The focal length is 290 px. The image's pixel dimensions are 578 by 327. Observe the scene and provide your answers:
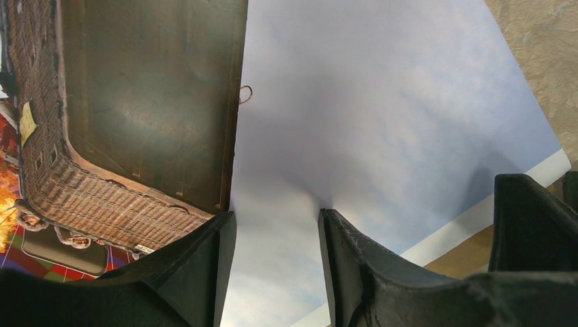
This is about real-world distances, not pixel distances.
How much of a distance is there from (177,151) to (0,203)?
0.092m

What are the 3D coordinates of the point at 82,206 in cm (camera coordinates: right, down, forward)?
(-10.3, 2.0, 14.2)

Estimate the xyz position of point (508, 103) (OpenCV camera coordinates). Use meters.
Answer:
(0.097, -0.028, 0.131)

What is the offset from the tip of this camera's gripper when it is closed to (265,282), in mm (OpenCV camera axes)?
(-9, 43, 24)

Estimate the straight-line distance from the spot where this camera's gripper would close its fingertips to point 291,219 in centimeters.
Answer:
0.8

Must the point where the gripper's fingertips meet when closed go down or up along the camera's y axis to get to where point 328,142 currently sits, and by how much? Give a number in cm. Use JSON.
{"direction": "up", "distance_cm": 3.6}

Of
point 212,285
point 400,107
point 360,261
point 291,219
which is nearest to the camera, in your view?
point 360,261

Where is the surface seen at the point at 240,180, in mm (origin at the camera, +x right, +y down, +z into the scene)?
(-25, 7, 140)

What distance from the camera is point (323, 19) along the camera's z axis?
0.361 ft

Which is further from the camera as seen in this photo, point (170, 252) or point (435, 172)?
point (435, 172)

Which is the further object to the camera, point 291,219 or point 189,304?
point 291,219

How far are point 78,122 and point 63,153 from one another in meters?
0.018

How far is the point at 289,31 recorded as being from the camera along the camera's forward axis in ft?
0.365

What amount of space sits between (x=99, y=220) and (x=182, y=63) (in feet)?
0.303

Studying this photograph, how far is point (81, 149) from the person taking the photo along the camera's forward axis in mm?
128

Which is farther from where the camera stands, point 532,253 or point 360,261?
point 532,253

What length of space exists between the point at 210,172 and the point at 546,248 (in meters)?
0.138

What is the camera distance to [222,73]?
0.384 feet

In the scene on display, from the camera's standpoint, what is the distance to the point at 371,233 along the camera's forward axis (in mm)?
160

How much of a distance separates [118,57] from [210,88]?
0.117 feet

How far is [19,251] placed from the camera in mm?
153

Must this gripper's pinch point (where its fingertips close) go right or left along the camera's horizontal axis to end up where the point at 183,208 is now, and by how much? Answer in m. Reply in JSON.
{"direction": "left", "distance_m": 0.047}

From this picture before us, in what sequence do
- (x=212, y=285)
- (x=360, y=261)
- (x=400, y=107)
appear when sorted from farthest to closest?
1. (x=400, y=107)
2. (x=212, y=285)
3. (x=360, y=261)

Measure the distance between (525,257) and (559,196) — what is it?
6.6cm

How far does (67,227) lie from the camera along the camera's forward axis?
147mm

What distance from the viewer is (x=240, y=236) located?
0.156 metres

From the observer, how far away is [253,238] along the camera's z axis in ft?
0.514
